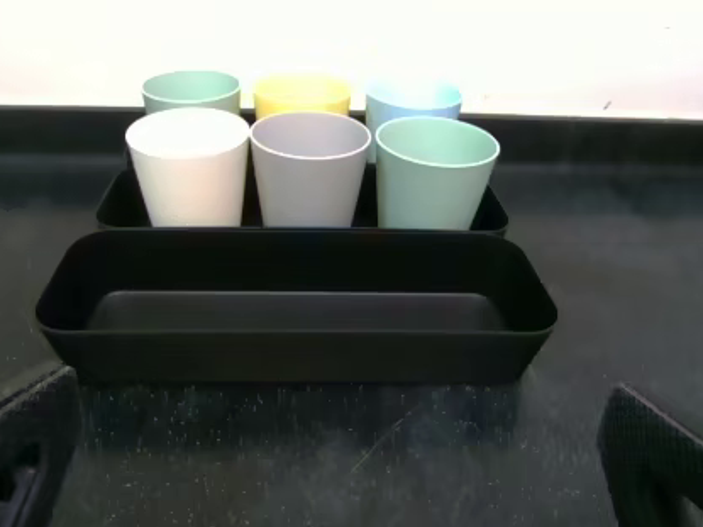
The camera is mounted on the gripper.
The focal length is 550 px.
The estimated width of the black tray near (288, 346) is 9.0 centimetres.
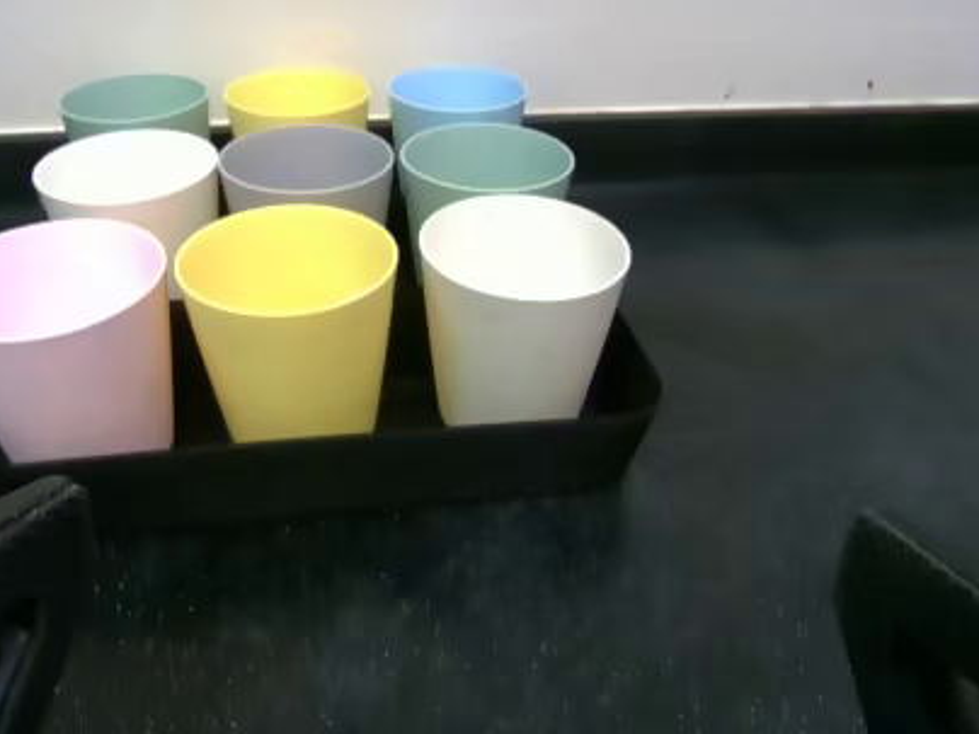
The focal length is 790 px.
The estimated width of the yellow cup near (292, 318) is 7.0 centimetres.
